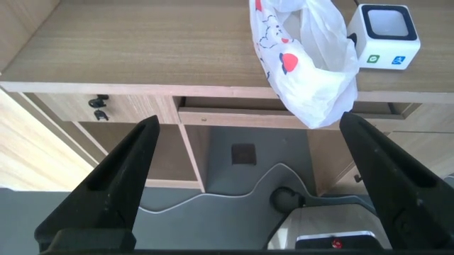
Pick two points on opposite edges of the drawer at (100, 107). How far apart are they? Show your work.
Actual span: about 28.1 cm
Edge pixels: (49, 107), (175, 109)
Apparent span = sqrt((175 - 49)^2 + (109 - 107)^2) = 126 px
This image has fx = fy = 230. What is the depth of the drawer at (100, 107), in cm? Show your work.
Distance = focal length * actual span / apparent span = 230 * 28.1 / 126 = 51.3 cm
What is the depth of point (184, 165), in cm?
96.6
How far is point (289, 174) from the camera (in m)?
1.057
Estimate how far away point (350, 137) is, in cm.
12.2
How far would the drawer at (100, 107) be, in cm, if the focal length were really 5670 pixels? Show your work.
Distance = focal length * actual span / apparent span = 5670 * 28.1 / 126 = 1264.5 cm
